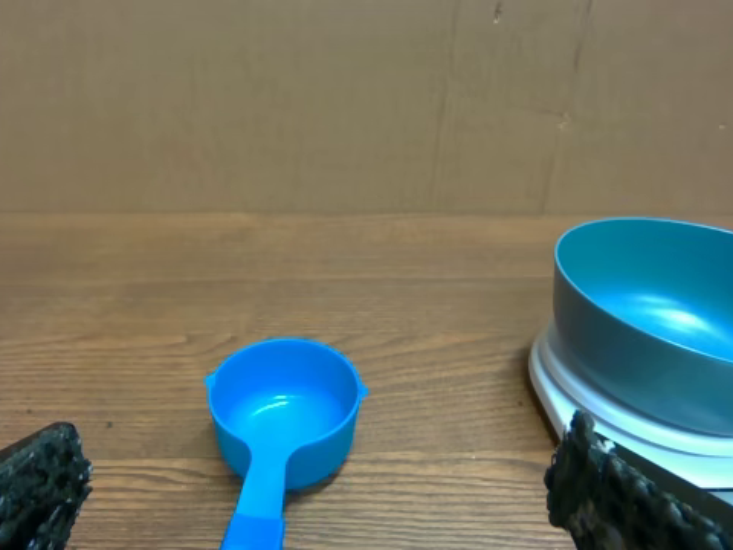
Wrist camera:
left or right of the gripper, the blue scoop at (286, 388)?
A) left
B) right
-> A
Is the blue bowl at (686, 298) less than 6 inches from the gripper's fingertips?
A) No
B) Yes
-> A
how far ahead of the gripper tips is the blue scoop at (286, 388) along its axis
A) 7.5 inches
B) 15.9 inches
-> A
